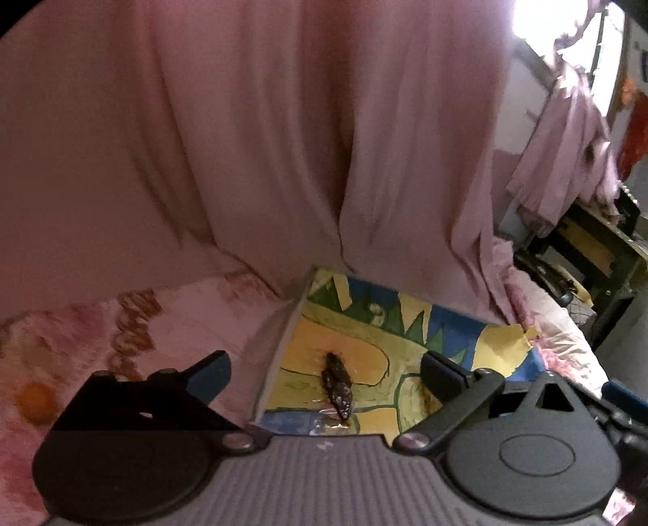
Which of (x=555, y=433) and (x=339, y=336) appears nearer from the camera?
(x=555, y=433)

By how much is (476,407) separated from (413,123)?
19.10 inches

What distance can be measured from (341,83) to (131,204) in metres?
0.329

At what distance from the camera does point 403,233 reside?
1.740 ft

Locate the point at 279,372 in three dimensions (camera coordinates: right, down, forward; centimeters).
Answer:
(-4.6, 9.1, 28.5)

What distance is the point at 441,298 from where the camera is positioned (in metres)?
0.501

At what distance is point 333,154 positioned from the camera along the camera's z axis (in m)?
0.428

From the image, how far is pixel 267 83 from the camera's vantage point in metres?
0.310

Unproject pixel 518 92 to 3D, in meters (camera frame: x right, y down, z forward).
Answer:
(0.458, -0.448, 0.502)

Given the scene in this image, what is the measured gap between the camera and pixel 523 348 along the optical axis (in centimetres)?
38.4

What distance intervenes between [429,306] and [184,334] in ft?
1.063

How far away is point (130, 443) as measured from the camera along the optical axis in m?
0.050

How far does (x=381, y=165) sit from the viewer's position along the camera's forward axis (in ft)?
1.475

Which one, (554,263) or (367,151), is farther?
(554,263)

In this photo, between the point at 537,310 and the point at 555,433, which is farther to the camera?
the point at 537,310

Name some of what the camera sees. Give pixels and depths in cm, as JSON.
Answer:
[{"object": "pink draped curtain", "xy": [284, 142], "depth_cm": 37.2}, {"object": "pink floral bedspread", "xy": [134, 320], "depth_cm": 25.9}]

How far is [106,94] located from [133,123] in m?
0.059

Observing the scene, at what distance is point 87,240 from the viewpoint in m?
0.281
